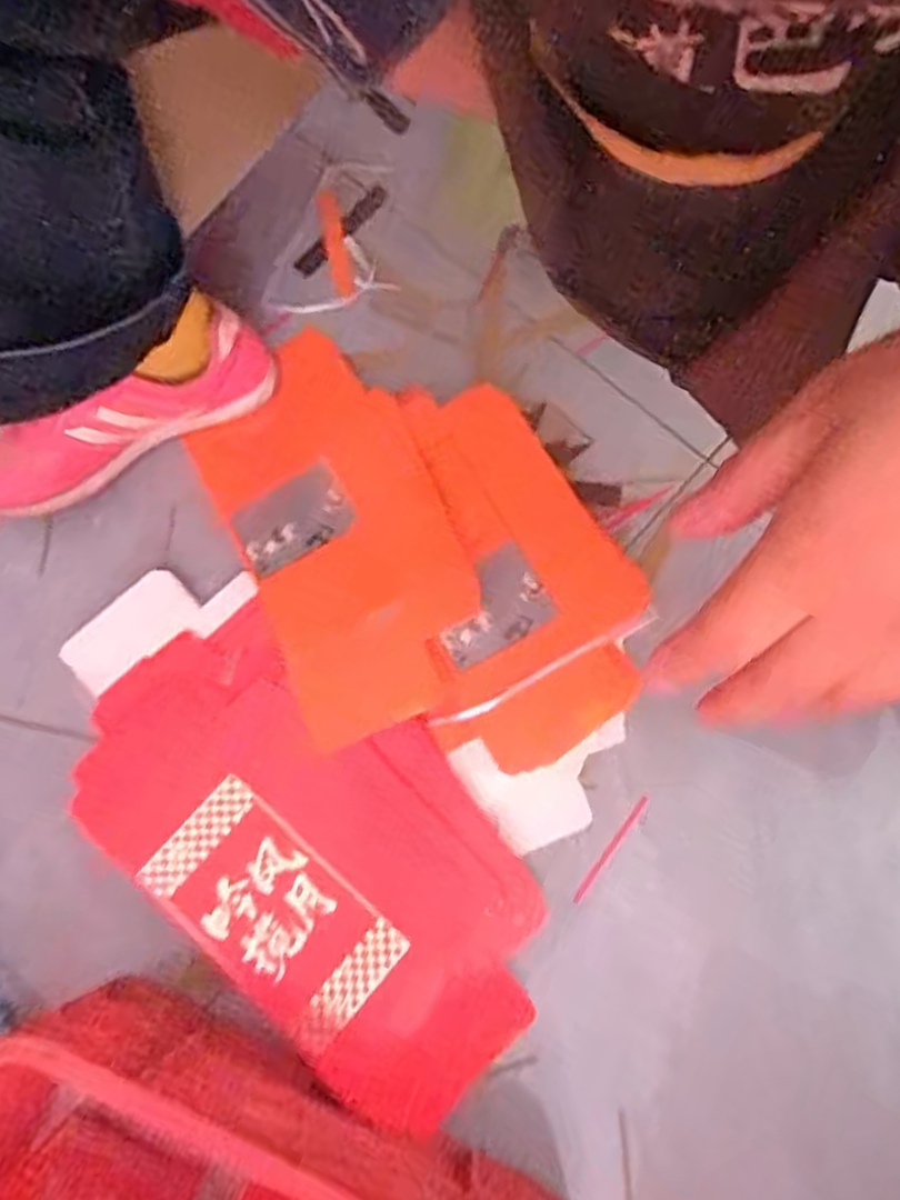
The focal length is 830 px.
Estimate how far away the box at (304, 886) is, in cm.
53.9
